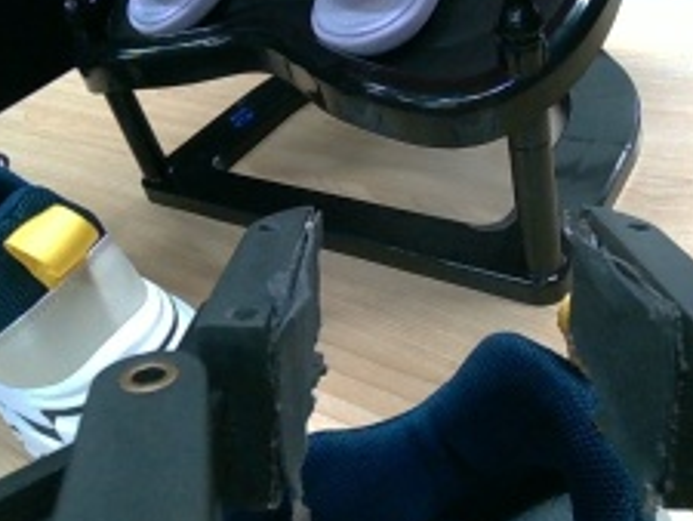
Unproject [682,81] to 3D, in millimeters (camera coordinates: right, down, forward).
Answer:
(198, -105, 375)

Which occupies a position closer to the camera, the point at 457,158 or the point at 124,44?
the point at 124,44

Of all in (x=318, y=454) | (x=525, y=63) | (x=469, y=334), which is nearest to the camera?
(x=318, y=454)

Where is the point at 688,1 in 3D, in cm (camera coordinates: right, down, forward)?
(24.0, -18.1, 44.3)

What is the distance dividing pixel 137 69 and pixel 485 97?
176 millimetres

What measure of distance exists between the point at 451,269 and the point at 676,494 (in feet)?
0.731

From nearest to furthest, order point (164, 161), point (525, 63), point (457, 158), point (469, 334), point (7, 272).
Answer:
1. point (525, 63)
2. point (7, 272)
3. point (469, 334)
4. point (457, 158)
5. point (164, 161)

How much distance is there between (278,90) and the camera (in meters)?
0.468

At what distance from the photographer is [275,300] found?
0.256 ft

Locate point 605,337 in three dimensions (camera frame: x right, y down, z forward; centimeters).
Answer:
(3.6, 1.1, 9.1)

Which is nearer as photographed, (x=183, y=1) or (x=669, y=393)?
(x=669, y=393)

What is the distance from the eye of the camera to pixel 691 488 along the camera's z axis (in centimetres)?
7.7

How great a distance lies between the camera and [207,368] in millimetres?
74

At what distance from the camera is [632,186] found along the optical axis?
32.0cm

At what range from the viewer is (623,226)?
0.319 feet

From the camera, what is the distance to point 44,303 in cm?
25.4

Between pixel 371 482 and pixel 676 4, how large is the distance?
43.0cm

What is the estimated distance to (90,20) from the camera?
0.355 meters

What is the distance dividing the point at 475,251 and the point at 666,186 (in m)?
0.104

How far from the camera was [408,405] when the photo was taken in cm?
26.2

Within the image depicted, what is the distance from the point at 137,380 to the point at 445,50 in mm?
202

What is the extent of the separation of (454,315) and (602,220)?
0.628ft

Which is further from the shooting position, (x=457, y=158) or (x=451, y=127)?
(x=457, y=158)
